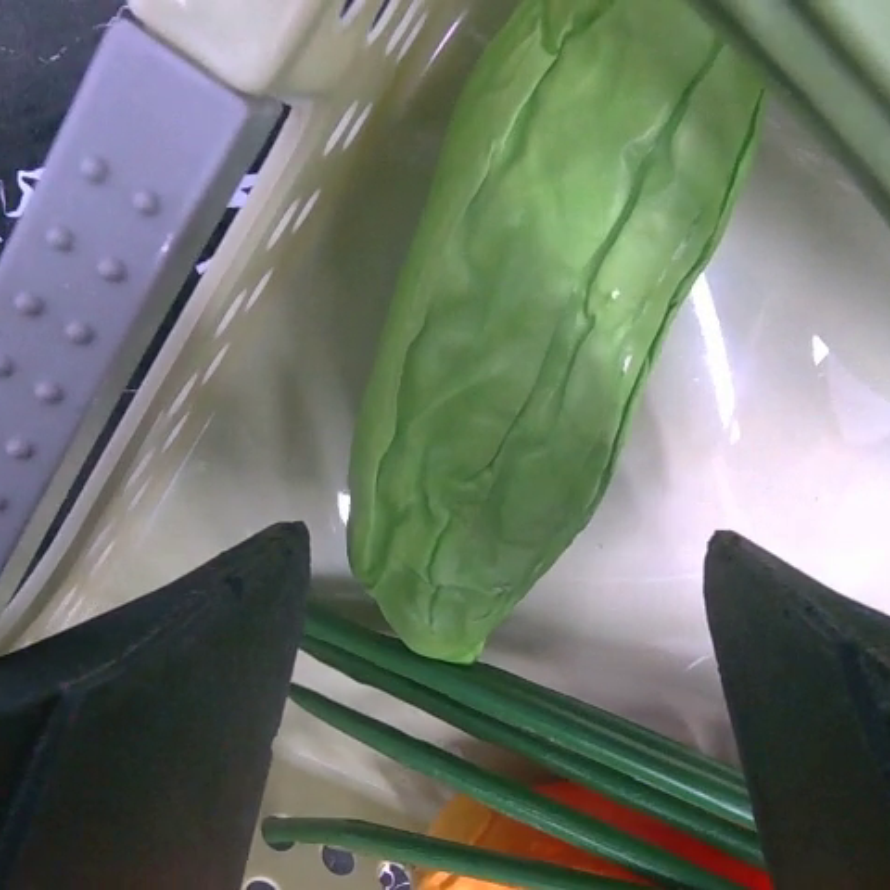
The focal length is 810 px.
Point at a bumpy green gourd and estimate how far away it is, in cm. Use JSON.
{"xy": [601, 130], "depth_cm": 10.4}
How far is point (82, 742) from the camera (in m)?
0.075
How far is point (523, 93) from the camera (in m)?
0.104
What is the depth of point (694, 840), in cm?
15.5
